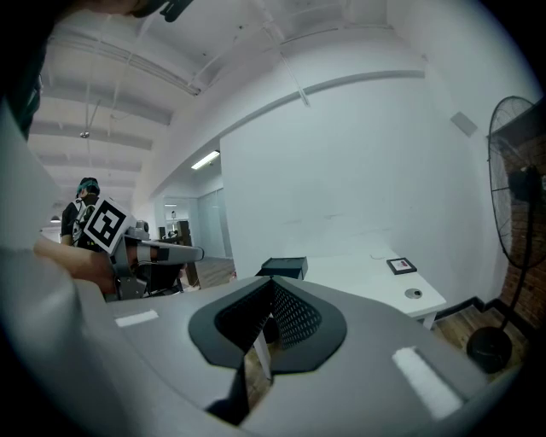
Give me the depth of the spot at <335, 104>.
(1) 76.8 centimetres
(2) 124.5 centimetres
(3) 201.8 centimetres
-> 1
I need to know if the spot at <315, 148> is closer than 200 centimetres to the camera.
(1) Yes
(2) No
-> 1
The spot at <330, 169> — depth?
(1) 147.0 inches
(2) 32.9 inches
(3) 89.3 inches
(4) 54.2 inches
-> 2
